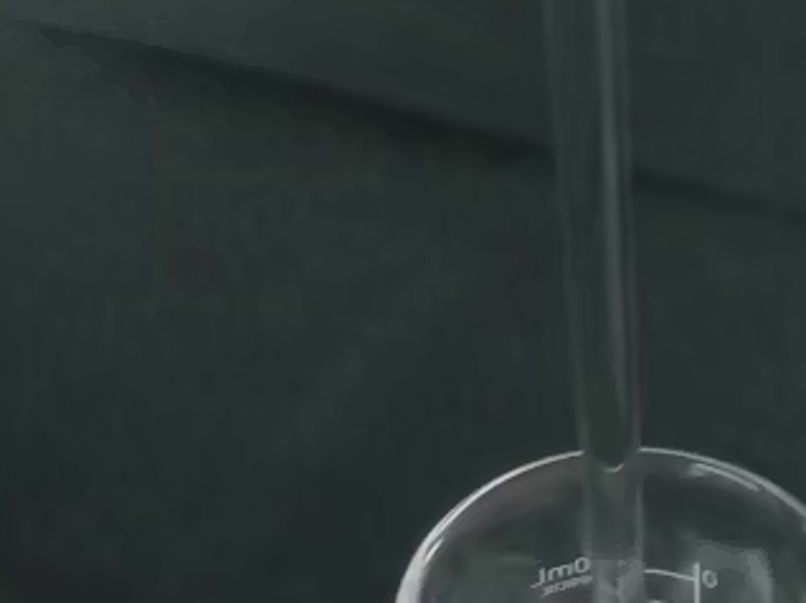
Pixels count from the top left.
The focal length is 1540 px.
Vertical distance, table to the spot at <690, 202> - 0.000 meters
